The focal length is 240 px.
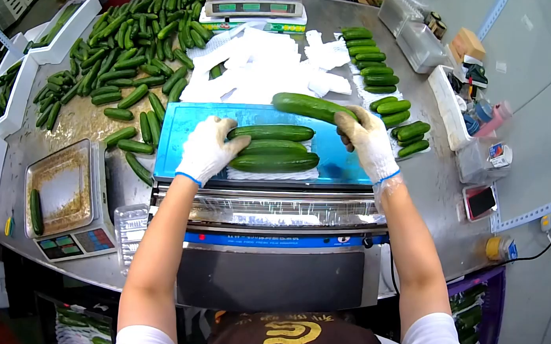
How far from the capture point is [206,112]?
483 millimetres

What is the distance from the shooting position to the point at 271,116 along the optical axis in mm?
496

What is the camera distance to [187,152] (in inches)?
14.25

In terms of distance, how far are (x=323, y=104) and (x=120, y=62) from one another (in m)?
0.737

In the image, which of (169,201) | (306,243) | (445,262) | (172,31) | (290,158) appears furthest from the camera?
(172,31)

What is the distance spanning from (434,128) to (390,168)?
0.576 m

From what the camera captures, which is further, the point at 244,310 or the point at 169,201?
the point at 244,310

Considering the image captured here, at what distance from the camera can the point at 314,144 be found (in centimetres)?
46.6

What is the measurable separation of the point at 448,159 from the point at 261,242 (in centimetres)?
69.8

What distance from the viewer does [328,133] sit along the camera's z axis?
477mm

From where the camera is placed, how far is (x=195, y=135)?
0.383 m

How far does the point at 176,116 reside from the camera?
47.6 centimetres

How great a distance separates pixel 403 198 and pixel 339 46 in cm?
60.7

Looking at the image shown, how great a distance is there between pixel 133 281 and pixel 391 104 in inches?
29.90

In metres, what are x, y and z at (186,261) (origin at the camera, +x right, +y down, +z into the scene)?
(-0.180, 0.184, 0.445)

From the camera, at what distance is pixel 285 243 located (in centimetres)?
46.5

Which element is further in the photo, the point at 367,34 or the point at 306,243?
the point at 367,34

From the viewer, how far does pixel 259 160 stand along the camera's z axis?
41.1cm

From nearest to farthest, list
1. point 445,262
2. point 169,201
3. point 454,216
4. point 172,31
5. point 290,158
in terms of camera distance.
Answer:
point 169,201 < point 290,158 < point 445,262 < point 454,216 < point 172,31

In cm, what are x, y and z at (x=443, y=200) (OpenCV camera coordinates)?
(54.3, 9.8, 64.2)

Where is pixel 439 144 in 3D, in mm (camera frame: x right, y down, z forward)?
(585, -93, 712)

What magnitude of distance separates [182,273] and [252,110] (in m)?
0.370

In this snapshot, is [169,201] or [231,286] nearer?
[169,201]
